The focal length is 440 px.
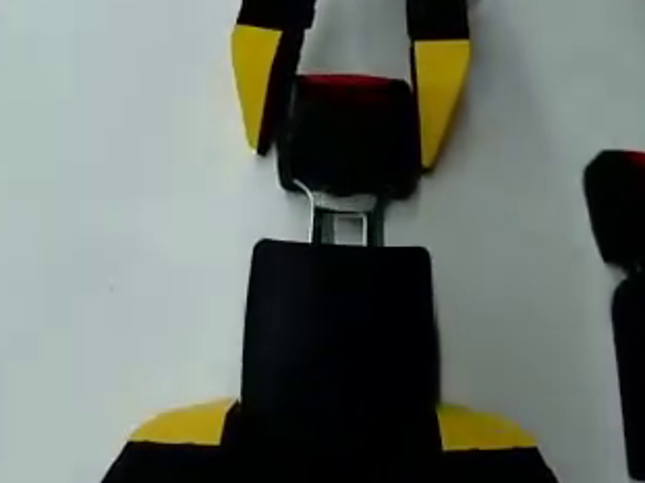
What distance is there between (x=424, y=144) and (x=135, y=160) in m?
0.12

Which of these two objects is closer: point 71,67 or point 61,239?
point 61,239

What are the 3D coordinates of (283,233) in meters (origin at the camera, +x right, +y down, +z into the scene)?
(-0.014, -0.003, 0.159)

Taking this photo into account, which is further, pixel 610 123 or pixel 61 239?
pixel 610 123

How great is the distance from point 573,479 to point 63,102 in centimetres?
28.1

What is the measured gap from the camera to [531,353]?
0.14 m

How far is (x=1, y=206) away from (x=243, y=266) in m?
0.13

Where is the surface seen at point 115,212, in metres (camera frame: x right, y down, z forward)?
(-0.084, -0.010, 0.164)

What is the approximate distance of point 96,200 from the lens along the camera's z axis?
167mm

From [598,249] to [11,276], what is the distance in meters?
0.24

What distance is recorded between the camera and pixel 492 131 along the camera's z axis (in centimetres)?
17.9

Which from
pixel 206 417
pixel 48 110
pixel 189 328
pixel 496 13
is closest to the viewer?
pixel 206 417

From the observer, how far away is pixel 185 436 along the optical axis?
0.294 feet

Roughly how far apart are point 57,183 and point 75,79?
0.07 m

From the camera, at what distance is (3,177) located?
0.570ft

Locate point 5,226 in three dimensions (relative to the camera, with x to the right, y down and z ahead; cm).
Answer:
(-14.3, -0.3, 16.1)

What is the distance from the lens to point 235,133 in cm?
18.0

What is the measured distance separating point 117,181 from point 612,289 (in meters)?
0.21

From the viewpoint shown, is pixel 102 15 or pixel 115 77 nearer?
pixel 115 77

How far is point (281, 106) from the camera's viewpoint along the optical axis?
0.17 m

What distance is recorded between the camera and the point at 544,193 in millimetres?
164

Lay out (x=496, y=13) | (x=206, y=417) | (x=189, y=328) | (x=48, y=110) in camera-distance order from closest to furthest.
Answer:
(x=206, y=417), (x=189, y=328), (x=48, y=110), (x=496, y=13)

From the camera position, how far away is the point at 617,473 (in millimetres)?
113
